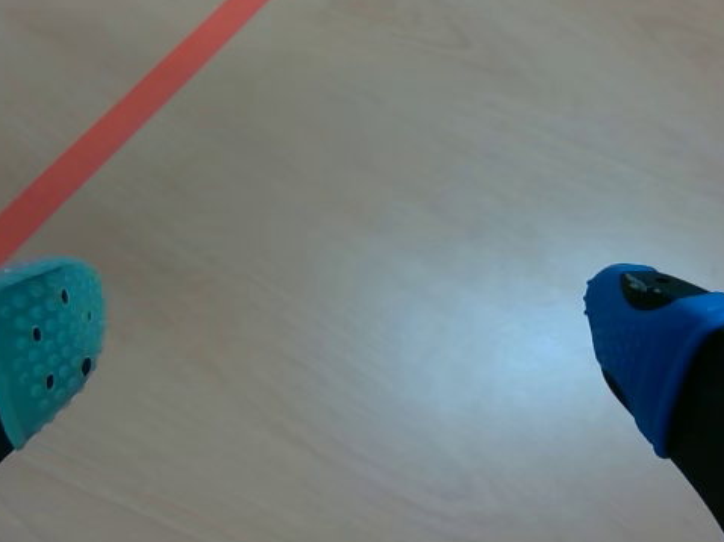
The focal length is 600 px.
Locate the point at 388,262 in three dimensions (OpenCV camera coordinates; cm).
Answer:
(1.4, -0.4, 31.2)

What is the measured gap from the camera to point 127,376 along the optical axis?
278 mm

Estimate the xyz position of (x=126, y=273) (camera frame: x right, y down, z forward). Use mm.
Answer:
(-115, 1, 297)

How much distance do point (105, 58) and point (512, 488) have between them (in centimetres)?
32.0

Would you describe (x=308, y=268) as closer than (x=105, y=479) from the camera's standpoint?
No

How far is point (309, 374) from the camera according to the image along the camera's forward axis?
0.938 feet

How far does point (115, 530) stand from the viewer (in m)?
0.253

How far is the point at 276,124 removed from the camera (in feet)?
1.112

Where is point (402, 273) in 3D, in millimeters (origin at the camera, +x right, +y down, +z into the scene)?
(21, 1, 311)

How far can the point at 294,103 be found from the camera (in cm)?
34.6

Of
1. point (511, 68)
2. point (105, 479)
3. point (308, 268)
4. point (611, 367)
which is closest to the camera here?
point (611, 367)

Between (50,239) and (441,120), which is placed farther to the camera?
(441,120)

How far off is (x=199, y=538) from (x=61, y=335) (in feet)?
0.616

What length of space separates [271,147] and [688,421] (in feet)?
0.924

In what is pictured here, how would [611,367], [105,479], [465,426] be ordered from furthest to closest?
1. [465,426]
2. [105,479]
3. [611,367]

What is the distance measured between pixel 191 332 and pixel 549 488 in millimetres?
185

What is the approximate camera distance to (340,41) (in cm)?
36.8

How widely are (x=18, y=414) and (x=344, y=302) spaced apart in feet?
0.701

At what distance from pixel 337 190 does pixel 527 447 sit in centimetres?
16.6

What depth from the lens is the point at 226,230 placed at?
0.311 metres

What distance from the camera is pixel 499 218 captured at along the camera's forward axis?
0.330m

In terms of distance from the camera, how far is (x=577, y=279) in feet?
1.048
